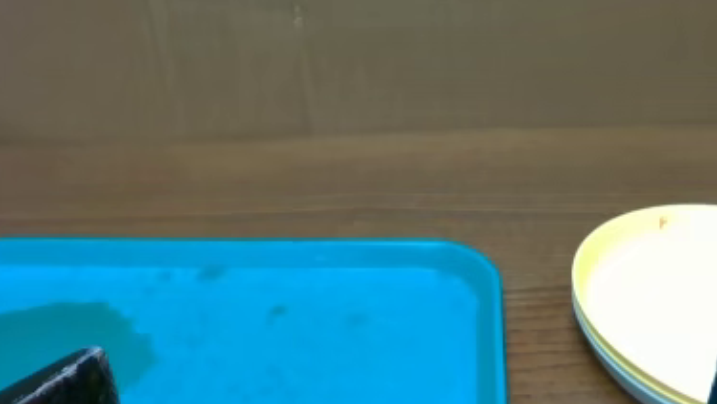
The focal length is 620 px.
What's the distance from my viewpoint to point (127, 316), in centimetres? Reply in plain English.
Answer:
The depth of point (127, 316) is 41.8 centimetres.
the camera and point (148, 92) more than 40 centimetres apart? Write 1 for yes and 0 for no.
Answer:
1
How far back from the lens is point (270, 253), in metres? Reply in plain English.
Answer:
The distance between the lens and point (270, 253) is 0.451 metres.
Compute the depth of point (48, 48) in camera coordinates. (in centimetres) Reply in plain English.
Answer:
Seen from the camera, point (48, 48) lies at a depth of 66.8 centimetres.
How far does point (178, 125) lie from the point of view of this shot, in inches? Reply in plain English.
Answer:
From the lens, point (178, 125) is about 26.9 inches away.
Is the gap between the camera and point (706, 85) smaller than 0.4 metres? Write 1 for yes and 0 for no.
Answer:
0
